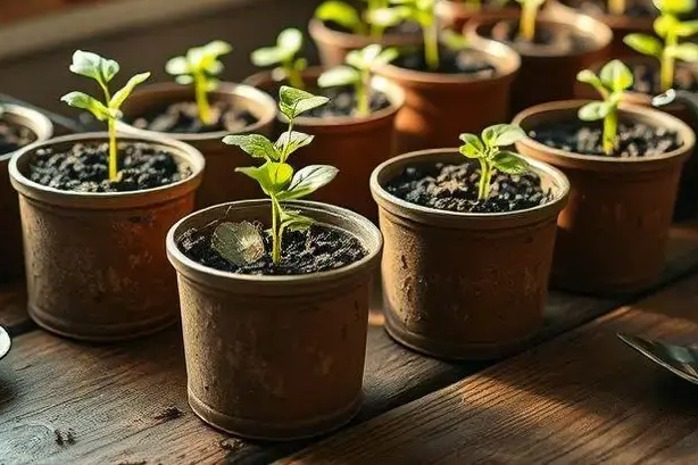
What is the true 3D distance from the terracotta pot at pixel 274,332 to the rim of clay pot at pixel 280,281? Straight line: 31 millimeters.
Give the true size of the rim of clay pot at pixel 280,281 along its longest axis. Best guess, 113 millimeters.
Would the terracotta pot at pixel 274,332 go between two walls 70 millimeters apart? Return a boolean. False
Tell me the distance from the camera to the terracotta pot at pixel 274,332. About 1195 millimeters from the camera.
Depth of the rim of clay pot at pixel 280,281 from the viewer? That's 1182 millimeters.
